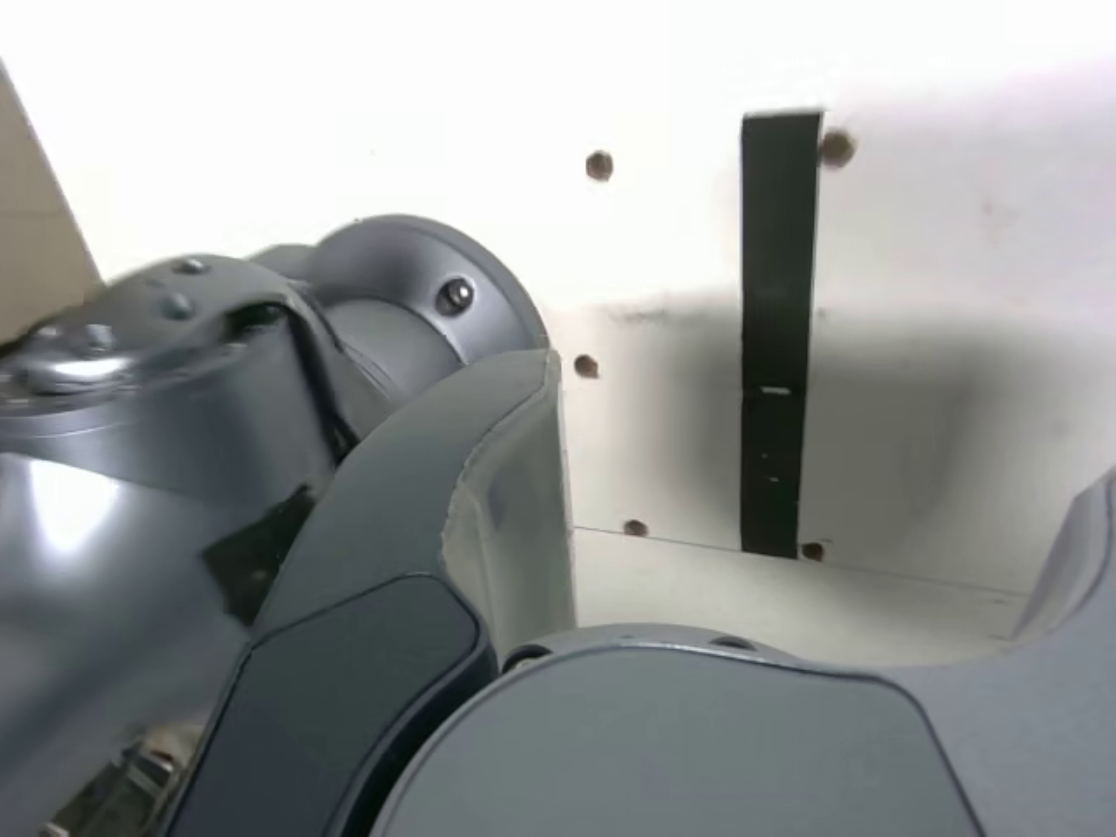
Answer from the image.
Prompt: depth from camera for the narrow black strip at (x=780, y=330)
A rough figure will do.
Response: 20 cm.

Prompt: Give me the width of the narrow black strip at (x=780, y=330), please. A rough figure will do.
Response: 2 cm.

